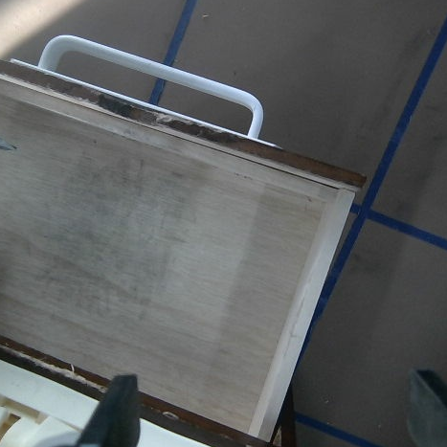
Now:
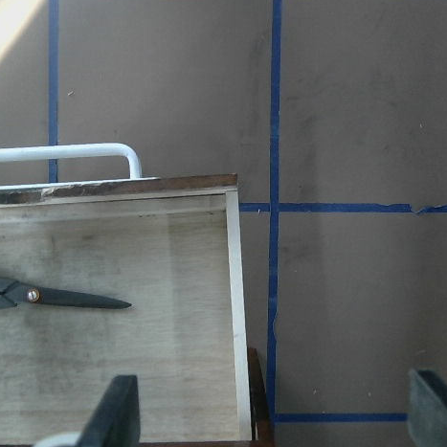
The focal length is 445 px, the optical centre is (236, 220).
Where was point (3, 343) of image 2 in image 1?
[55, 241]
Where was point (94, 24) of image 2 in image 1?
out of view
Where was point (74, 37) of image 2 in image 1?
out of view
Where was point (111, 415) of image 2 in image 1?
on the gripper
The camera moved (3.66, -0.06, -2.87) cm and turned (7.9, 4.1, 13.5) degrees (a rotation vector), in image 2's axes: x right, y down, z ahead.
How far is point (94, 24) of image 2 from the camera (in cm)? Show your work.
Same point in image 1: out of view, so can't triangulate
Depth ≈ 47.4 cm
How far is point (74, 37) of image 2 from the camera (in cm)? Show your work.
Same point in image 1: out of view, so can't triangulate
Depth ≈ 47.4 cm
